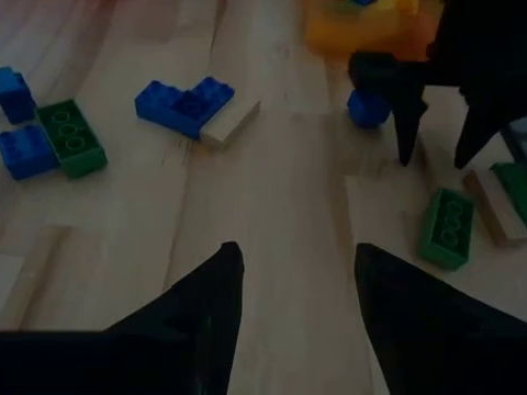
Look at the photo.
If the green block near (78,149) and the long tan block near (505,226) are sorted by x with reverse=False, which ends up last, the green block near (78,149) or the long tan block near (505,226)?
the long tan block
Which way does the green block near (78,149) slide in the picture if it's pulled toward the long tan block near (505,226), right or left?
right
If the robot shifts sideways to the camera's right, does it go toward or away from the small blue brick near (8,83)?
away from
